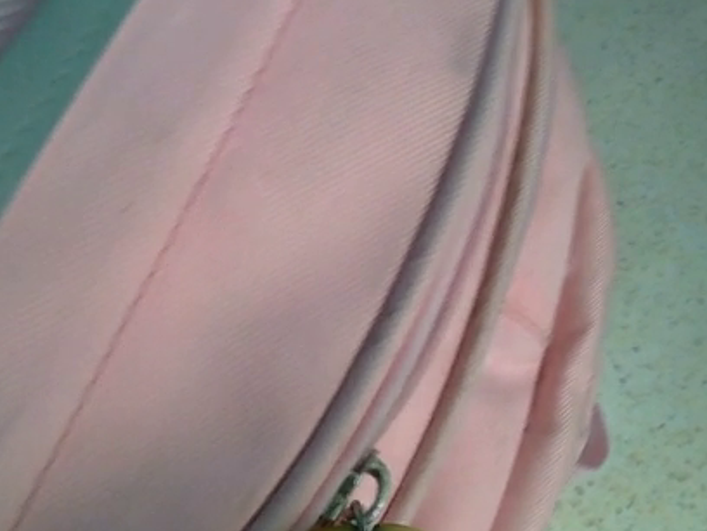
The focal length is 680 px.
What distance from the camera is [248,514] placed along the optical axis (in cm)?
8.6

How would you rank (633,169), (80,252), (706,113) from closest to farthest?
(80,252), (633,169), (706,113)

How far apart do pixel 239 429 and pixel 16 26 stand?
0.058 meters

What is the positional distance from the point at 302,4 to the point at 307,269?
0.130 ft

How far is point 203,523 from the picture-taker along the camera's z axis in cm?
8.3

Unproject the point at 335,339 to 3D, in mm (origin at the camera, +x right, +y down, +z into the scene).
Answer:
(-3, 11, 95)

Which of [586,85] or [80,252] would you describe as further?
[586,85]

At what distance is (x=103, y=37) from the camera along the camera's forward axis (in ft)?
0.284

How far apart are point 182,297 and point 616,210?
0.311 metres

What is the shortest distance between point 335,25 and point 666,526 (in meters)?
0.266

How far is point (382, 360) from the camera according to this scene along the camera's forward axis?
0.097 meters

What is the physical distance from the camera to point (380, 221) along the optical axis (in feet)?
0.334

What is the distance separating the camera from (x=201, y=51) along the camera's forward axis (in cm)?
9.2

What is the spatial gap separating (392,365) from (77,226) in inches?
1.87

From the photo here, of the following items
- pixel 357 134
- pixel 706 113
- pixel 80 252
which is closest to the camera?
pixel 80 252

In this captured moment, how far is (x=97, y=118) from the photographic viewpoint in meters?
0.083

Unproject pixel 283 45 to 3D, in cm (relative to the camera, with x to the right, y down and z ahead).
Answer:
(-1.0, -3.1, 9.9)

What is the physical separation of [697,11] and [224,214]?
50.7 cm

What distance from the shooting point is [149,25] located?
0.090m

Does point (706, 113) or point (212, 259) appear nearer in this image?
point (212, 259)

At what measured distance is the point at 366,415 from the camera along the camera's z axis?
0.316ft

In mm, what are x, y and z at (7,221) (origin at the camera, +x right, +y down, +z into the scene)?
(-39, -5, 77)

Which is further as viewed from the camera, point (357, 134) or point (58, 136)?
point (357, 134)
